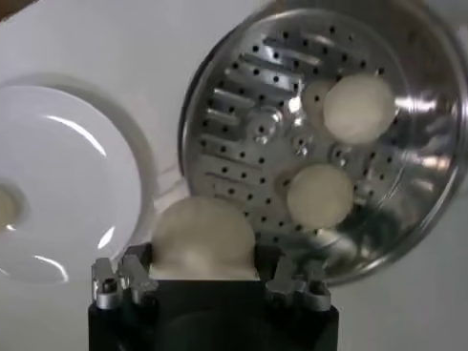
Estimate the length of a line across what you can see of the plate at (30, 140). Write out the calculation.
Physical size ≈ 31.9 cm
Edges: (37, 87), (37, 281)
Size in pixels = 281 − 87 = 194 px
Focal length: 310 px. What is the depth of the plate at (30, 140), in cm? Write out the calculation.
Distance from the camera = focal length × physical size / size in pixels = 310 × 31.9 / 194 = 51.0 cm
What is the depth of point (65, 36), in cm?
45.3
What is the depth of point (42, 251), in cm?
52.4
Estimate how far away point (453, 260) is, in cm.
61.8
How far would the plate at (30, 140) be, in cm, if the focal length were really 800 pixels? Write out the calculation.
Distance from the camera = focal length × physical size / size in pixels = 800 × 31.9 / 194 = 131.5 cm
